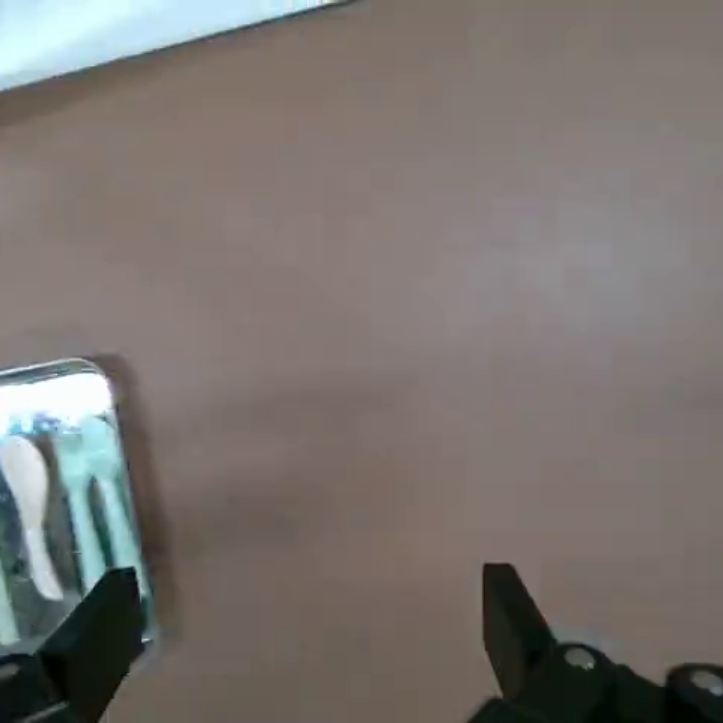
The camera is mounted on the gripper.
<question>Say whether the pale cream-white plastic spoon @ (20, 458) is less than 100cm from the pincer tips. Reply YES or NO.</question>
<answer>YES</answer>
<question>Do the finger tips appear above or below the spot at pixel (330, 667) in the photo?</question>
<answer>above</answer>
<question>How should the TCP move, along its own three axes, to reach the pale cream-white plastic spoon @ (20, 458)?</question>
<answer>left by 27.7cm / down by 6.7cm / forward by 34.0cm</answer>
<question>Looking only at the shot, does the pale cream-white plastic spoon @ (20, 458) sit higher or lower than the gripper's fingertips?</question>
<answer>higher</answer>
